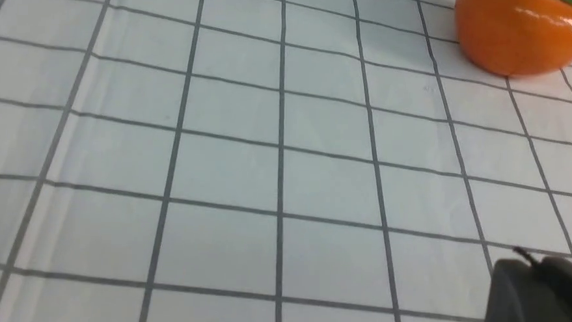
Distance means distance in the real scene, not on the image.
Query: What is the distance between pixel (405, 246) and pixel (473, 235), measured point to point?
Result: The distance is about 3.7 centimetres.
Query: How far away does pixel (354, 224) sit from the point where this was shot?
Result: I'd estimate 25.3 centimetres.
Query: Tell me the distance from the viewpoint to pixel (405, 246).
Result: Its depth is about 25.2 centimetres.
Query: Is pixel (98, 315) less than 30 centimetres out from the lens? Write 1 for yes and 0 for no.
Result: 1
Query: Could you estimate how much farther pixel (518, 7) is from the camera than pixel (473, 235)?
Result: It's 5.2 centimetres farther away.
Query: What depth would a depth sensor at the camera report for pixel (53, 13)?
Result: Close to 29.4 centimetres.
